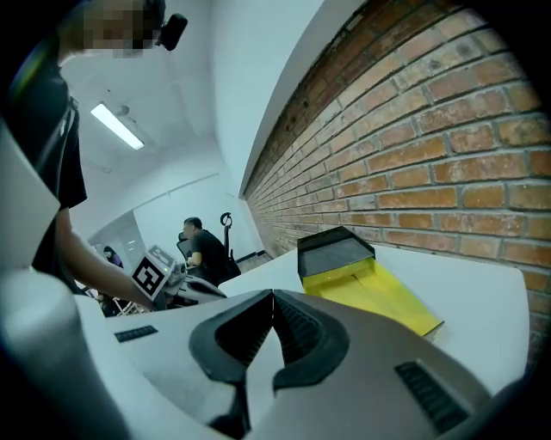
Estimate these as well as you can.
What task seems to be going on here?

The exact task isn't clear, but a gripper is being held over a table, perhaps to manipulate the object lying there.

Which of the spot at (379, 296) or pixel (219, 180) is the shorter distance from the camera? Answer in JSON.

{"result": "spot at (379, 296)"}

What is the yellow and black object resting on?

A white table.

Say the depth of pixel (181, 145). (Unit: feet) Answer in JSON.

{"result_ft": 7.5}

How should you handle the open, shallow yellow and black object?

Grip it gently by one edge and keep it level so it doesn't bend or tip.

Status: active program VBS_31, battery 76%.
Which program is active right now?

VBS_31

